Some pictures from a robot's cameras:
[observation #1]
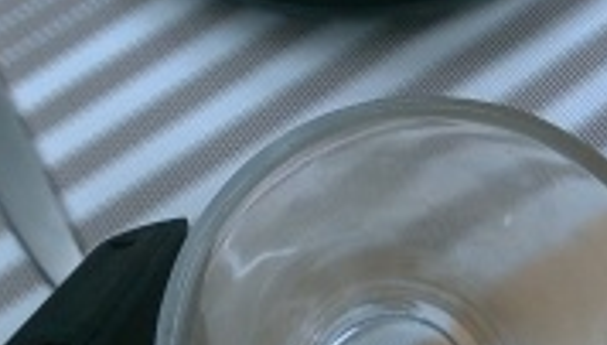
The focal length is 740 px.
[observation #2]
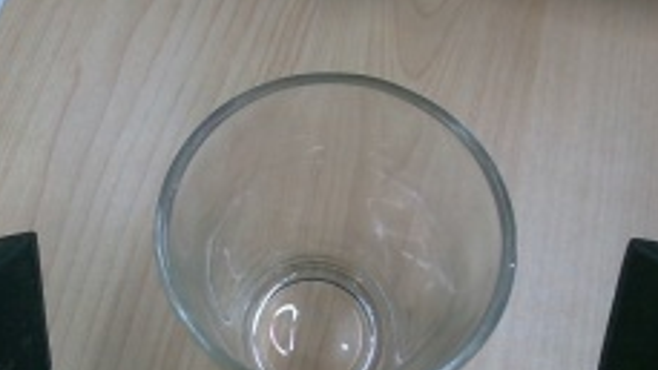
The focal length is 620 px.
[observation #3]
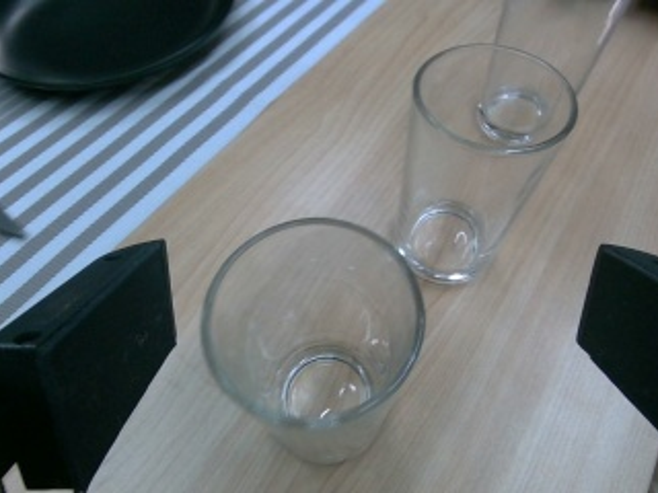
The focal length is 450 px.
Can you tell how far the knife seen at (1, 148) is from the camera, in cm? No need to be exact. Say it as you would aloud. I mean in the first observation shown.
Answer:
Twenty-six centimetres
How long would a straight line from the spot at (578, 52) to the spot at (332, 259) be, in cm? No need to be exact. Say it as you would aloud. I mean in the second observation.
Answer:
Thirteen centimetres
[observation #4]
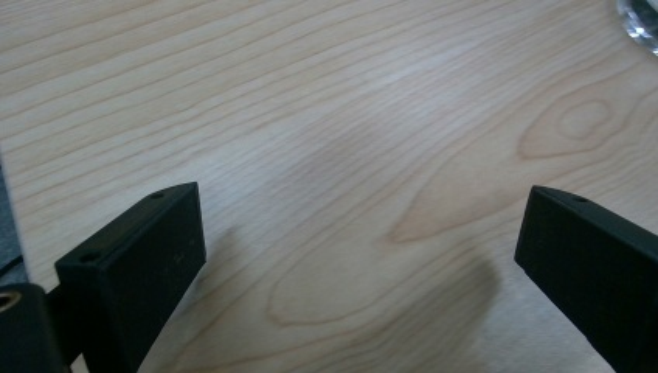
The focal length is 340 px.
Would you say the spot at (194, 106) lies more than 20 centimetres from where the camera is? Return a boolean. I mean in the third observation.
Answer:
True
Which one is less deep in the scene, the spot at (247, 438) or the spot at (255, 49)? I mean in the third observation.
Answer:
The spot at (247, 438)
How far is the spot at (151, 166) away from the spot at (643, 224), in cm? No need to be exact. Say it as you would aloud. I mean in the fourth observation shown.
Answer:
Sixteen centimetres
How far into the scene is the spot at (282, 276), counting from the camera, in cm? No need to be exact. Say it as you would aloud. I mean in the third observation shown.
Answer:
Seventeen centimetres
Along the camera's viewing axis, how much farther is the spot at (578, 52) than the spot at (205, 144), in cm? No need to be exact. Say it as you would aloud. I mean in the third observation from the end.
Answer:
Fourteen centimetres
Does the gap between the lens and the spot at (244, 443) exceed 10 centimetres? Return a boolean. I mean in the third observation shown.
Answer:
True
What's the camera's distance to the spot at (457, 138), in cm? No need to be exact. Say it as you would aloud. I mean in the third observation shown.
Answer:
Sixteen centimetres
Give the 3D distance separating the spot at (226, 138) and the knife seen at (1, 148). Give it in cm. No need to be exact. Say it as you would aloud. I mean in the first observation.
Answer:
Eight centimetres
